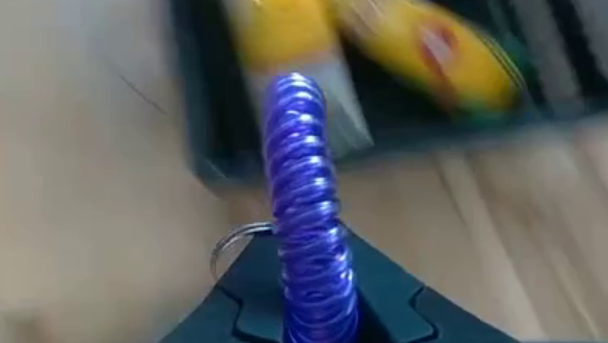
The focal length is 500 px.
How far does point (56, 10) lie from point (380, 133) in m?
0.137

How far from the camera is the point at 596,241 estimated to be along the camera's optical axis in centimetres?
20.2

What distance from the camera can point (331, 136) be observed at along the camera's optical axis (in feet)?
0.570

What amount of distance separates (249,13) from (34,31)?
0.093 metres

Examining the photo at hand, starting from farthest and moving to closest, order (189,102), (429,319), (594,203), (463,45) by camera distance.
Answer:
(594,203) → (463,45) → (189,102) → (429,319)

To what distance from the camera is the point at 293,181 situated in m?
0.074

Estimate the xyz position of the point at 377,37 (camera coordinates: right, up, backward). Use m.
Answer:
(0.026, 0.048, -0.179)

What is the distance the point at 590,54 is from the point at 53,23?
20.3 centimetres

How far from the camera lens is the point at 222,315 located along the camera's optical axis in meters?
0.066

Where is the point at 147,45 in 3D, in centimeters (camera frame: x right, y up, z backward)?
(-6.2, 5.0, -19.2)

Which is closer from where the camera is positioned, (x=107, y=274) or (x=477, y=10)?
(x=107, y=274)

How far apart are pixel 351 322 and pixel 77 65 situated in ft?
0.521

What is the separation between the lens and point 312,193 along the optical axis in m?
0.074

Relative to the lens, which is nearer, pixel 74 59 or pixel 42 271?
pixel 42 271

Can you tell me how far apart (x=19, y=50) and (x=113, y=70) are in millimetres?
37

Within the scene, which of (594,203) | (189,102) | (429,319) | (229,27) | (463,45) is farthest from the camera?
(594,203)

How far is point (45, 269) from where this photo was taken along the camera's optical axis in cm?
16.4

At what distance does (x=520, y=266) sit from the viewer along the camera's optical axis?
0.194m

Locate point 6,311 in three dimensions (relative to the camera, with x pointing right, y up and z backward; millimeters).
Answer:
(-99, -47, -159)

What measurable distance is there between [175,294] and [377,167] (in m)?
0.088

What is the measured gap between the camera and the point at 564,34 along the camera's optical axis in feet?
0.645

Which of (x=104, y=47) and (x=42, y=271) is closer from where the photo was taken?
(x=42, y=271)

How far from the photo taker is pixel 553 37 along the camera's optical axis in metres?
0.201
